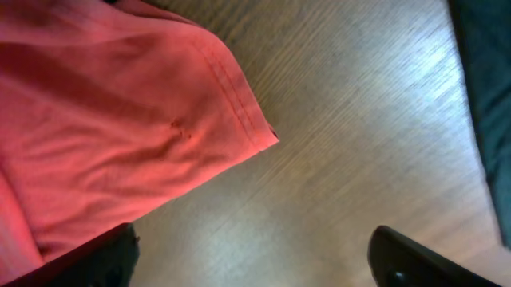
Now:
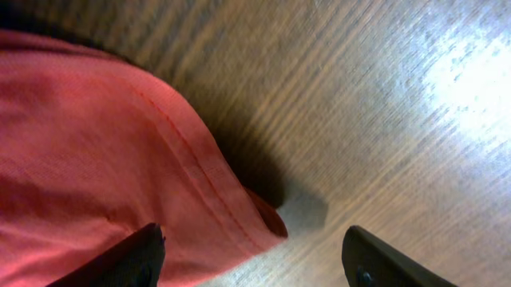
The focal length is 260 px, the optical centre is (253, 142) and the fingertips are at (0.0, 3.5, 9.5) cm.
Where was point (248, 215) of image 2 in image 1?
[260, 120]
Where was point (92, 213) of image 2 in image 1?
[163, 121]
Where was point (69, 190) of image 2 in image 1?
[153, 104]
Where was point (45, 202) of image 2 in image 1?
[139, 111]
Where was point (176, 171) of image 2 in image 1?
[219, 95]
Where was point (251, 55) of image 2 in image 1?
[267, 32]
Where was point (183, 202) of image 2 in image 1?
[220, 114]
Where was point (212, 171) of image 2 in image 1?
[242, 93]
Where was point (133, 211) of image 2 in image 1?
[189, 120]
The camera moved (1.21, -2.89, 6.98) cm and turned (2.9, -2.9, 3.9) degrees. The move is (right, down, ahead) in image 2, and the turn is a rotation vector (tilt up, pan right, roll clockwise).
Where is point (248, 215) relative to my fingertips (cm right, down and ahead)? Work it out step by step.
Match in image 1: (260, 120)
Lens distortion: small
With the camera's turn undone = (260, 120) rotated by (-2.9, 2.9, -3.9) degrees = (272, 132)
Parallax in y = 132 - 215 = -83 px
Pixels from centre = 132 - 142 = -10 px
Depth = (focal length · move down - pixels from centre · move ahead) / parallax = (260 · (-2.89) - (-10) · 6.98) / (-83) = (-751.4 - (-69.8)) / (-83) = -681.6 / (-83) = 8.2 cm
Right of the camera = (x - centre x) · depth / focal length = (248 - 253) · 8.2 / 260 = -0.2 cm
Down from the camera = (y - centre y) · depth / focal length = (215 - 142) · 8.2 / 260 = 2.3 cm
Offset = (right, down, depth) - fingertips = (-0.2, 2.3, 8.2) - (0.0, 3.5, 9.5) = (-0.2, -1.2, -1.3) cm
Between the fingers? maybe
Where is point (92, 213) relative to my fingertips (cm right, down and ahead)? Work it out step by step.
Match in image 1: (163, 121)
Lens distortion: small
With the camera's turn undone = (163, 121) rotated by (-2.9, 2.9, -3.9) degrees = (177, 140)
Parallax in x = 177 - 92 = 85 px
Pixels from centre = 177 - 253 = -76 px
Depth = (focal length · move right - pixels from centre · move ahead) / parallax = (260 · 1.21 - (-76) · 6.98) / 85 = (314.6 - (-530.48)) / 85 = 845.08 / 85 = 9.9 cm
Right of the camera = (x - centre x) · depth / focal length = (92 - 253) · 9.9 / 260 = -6.1 cm
Down from the camera = (y - centre y) · depth / focal length = (213 - 142) · 9.9 / 260 = 2.7 cm
Offset = (right, down, depth) - fingertips = (-6.1, 2.7, 9.9) - (0.0, 3.5, 9.5) = (-6.1, -0.8, 0.4) cm
Between the fingers? no
